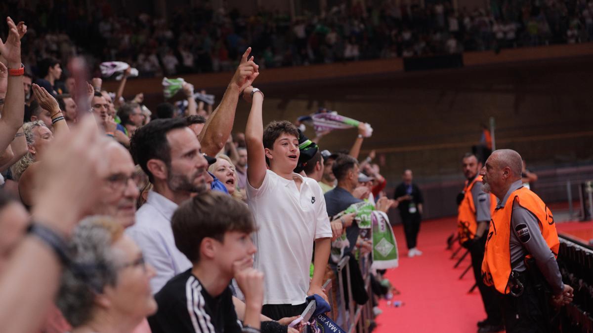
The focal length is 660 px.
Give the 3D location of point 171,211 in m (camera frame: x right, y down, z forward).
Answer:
(-0.49, 0.17, 2.58)

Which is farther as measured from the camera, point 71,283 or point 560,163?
point 560,163

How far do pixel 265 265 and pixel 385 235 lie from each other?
3143mm

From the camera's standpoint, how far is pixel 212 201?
7.48ft

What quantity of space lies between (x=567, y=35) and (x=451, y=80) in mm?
3747

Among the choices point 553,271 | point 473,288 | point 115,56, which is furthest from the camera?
point 115,56

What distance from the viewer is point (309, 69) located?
65.2 ft

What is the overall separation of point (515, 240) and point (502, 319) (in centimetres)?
286

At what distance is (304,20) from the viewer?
69.9ft

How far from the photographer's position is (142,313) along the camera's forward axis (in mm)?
1823

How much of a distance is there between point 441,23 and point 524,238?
1744 centimetres

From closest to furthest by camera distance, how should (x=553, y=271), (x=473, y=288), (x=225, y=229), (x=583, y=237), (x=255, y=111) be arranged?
1. (x=225, y=229)
2. (x=255, y=111)
3. (x=553, y=271)
4. (x=473, y=288)
5. (x=583, y=237)

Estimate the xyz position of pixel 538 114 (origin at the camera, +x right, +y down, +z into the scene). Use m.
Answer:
(7.98, -1.73, 21.81)

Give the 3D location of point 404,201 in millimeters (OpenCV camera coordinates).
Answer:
(2219, 718, 13547)

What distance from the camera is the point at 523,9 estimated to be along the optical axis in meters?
21.2

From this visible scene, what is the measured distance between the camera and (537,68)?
2206 centimetres

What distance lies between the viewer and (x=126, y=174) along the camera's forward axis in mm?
2131

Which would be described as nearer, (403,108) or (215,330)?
(215,330)

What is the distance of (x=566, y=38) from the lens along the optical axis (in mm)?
20656

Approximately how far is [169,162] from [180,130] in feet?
0.44

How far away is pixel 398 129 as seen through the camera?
21344 mm

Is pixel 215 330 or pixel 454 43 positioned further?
pixel 454 43

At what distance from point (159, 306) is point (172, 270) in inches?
11.4
